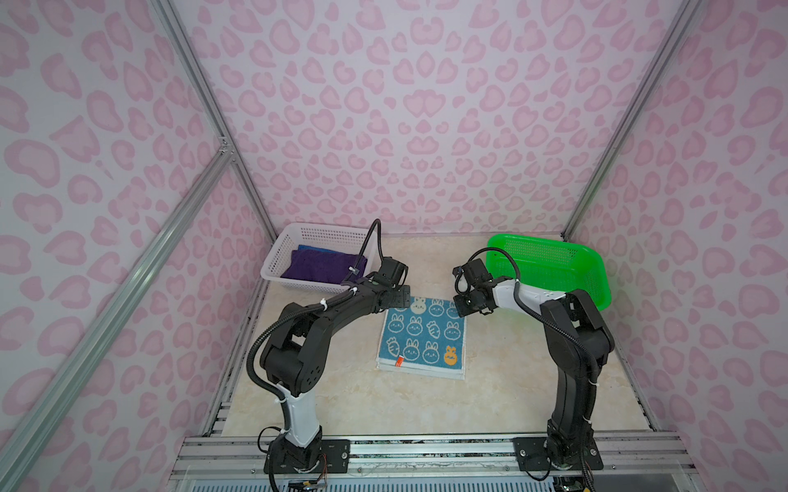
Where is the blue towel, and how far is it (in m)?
(301, 247), 1.168 m
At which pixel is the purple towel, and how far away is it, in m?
(306, 265), 1.084 m
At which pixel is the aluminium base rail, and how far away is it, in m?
(191, 456), 0.767 m
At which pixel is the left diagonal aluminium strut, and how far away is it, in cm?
(97, 337), 52.9 cm
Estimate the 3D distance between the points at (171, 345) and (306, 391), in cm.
47.1
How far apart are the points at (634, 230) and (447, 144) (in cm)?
62.3
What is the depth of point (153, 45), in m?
0.69
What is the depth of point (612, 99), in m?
0.87
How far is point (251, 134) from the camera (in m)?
0.94
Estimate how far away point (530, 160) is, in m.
1.02
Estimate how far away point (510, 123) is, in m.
0.93
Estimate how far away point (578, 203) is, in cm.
114.9
